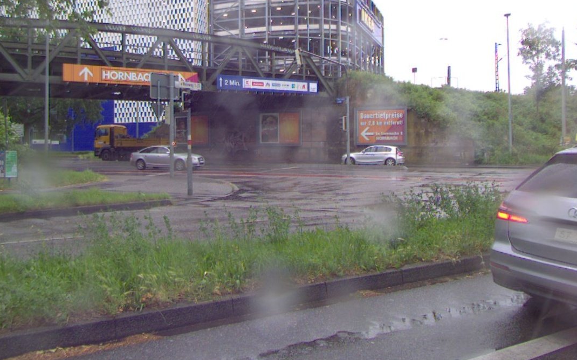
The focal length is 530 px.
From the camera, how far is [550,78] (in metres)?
49.9

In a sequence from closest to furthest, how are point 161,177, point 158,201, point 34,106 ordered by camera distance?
point 158,201 → point 161,177 → point 34,106

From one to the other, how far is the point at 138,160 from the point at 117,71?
562 cm

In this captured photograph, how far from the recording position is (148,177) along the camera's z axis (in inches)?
794

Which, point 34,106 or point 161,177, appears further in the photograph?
point 34,106

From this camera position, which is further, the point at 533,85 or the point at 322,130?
the point at 533,85

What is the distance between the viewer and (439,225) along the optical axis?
22.0 ft

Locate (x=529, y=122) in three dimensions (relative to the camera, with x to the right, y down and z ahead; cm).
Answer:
(2060, -489, 4810)

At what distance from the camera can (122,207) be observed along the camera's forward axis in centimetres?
1260

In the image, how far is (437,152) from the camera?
40.3 metres

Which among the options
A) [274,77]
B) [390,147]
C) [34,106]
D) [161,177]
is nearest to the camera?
[161,177]

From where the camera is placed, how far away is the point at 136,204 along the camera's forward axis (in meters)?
13.1

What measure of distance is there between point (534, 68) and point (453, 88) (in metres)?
7.15

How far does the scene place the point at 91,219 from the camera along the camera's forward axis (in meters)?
12.4

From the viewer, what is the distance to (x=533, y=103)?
50.0 metres

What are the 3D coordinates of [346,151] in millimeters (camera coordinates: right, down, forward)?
(3626, -1815, 34557)

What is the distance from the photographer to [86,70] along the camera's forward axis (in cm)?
3106

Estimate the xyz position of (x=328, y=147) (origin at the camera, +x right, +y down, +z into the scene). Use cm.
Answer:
(308, -253, 4285)

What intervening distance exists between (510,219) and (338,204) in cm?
781

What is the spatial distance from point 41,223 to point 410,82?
37550 millimetres

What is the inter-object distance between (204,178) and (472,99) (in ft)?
112

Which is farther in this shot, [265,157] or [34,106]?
[34,106]

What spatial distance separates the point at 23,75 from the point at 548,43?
4342cm
